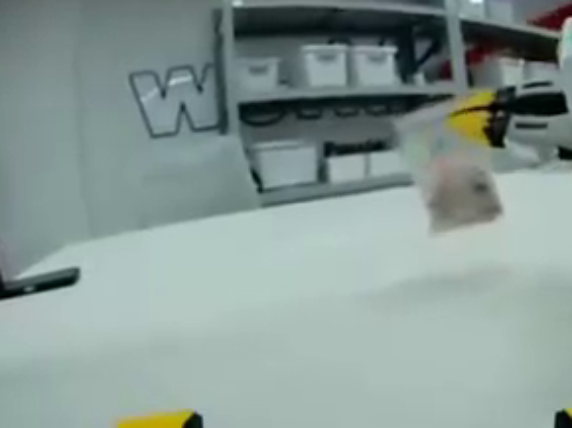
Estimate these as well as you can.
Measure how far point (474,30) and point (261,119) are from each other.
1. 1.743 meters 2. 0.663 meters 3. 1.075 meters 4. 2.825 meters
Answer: 1
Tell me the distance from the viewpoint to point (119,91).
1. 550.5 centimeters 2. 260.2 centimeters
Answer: 2
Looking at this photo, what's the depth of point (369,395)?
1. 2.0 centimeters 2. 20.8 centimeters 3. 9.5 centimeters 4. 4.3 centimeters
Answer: 2
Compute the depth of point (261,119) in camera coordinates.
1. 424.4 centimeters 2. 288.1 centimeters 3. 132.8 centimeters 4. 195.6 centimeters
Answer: 2
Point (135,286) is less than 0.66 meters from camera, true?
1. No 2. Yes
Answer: 2
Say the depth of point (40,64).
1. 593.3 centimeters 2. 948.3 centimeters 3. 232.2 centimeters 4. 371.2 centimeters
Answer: 3
